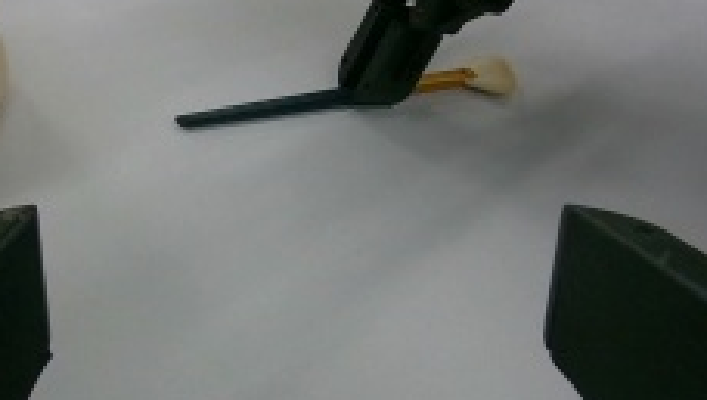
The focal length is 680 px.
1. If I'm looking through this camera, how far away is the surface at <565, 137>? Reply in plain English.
The camera is 318 mm from the surface at <565, 137>.
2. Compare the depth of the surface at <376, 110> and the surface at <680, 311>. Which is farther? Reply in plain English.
The more distant is the surface at <376, 110>.
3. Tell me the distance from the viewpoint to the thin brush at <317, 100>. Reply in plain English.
That's 289 mm.
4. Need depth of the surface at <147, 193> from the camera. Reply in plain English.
Maybe 232 mm.
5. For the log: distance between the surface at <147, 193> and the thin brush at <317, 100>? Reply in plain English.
Around 91 mm, point to point.
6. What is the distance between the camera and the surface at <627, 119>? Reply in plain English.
Estimated at 340 mm.
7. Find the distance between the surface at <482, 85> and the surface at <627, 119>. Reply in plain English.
Straight line: 71 mm.
